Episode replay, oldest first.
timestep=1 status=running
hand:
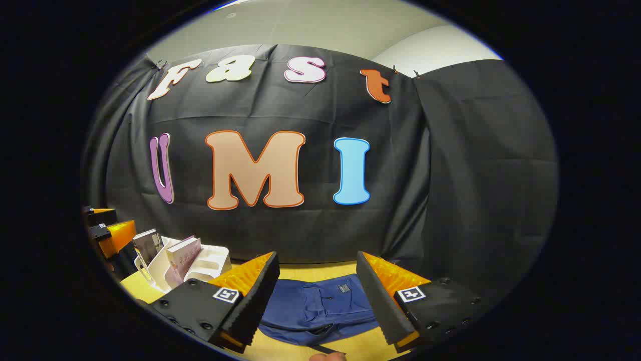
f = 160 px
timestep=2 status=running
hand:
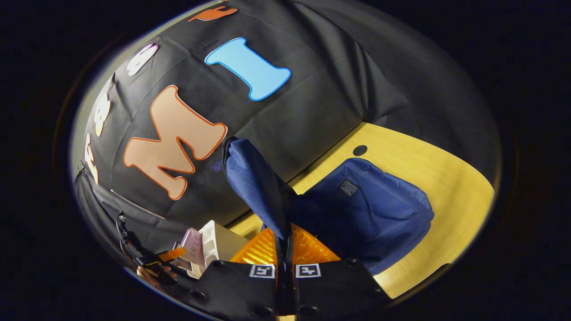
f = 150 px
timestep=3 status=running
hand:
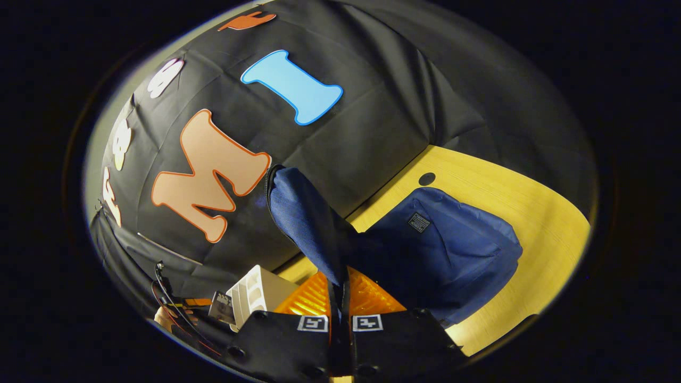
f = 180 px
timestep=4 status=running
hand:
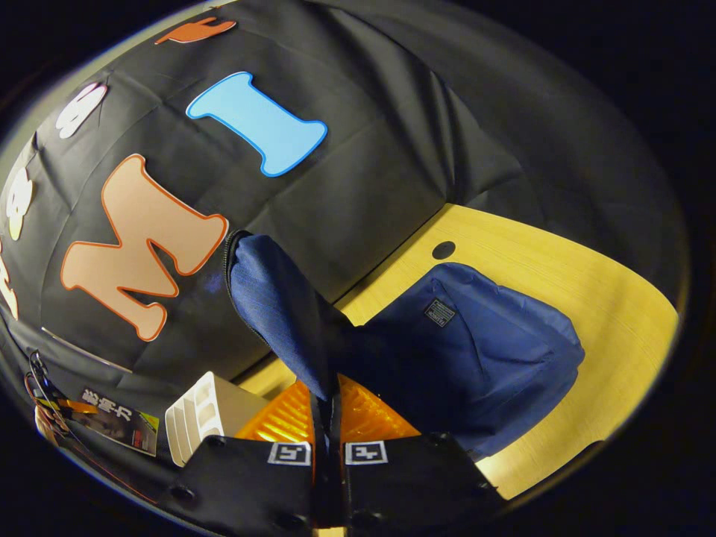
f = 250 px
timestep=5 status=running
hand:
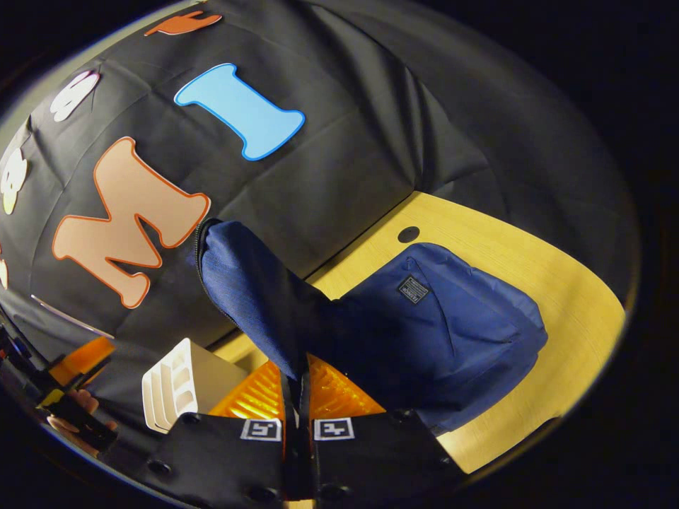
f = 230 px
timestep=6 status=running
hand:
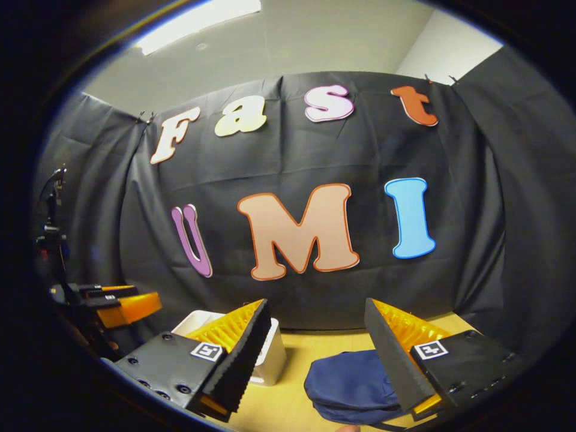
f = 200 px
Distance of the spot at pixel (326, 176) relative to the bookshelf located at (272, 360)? 56.8 centimetres
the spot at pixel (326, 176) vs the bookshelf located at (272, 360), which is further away The spot at pixel (326, 176)
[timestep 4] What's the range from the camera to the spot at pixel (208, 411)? 27.0 centimetres
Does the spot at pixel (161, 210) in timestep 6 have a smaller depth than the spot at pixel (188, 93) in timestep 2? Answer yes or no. No
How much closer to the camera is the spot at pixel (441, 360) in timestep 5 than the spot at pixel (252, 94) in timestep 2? 11.6 centimetres
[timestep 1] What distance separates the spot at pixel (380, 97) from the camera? 61.4 centimetres
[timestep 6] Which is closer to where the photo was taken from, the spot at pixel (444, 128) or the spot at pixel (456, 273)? The spot at pixel (456, 273)
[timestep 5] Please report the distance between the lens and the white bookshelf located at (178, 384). 27.0 centimetres
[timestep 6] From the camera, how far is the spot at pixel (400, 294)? 46.5 centimetres
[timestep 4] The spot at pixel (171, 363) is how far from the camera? 36.6 centimetres
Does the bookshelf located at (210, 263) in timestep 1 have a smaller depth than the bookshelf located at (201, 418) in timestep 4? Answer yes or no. No
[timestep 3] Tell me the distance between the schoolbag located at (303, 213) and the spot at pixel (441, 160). 46.9 centimetres
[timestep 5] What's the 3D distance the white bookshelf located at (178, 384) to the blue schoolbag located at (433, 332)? 43.6 centimetres
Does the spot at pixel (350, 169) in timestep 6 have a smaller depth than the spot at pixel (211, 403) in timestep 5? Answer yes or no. No
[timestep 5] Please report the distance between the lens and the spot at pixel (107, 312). 29.5 centimetres
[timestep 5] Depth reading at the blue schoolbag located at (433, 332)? 25.1 centimetres
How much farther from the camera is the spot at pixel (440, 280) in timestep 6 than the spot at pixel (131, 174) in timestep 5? 18.3 centimetres
